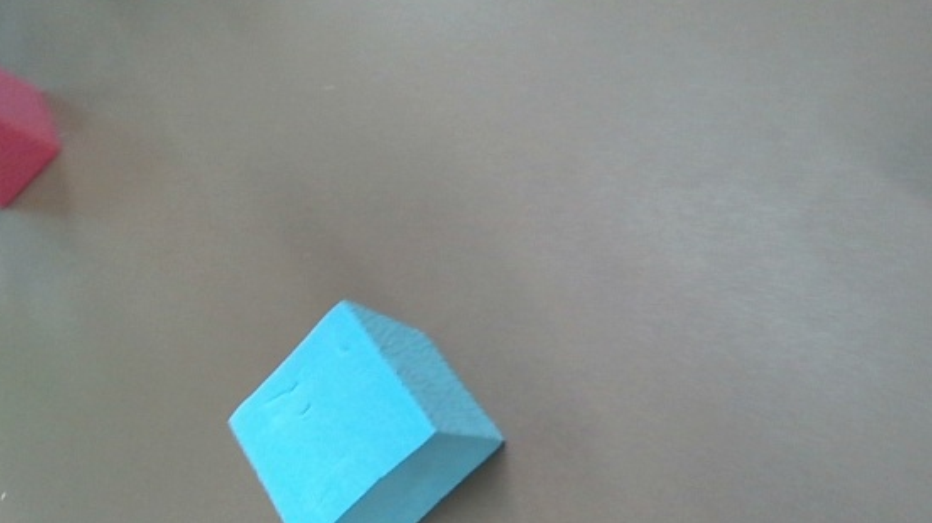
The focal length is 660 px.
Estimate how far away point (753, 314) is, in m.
0.23
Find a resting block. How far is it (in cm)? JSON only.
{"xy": [363, 429], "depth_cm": 21.4}
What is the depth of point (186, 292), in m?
0.34
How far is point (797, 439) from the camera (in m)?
0.22
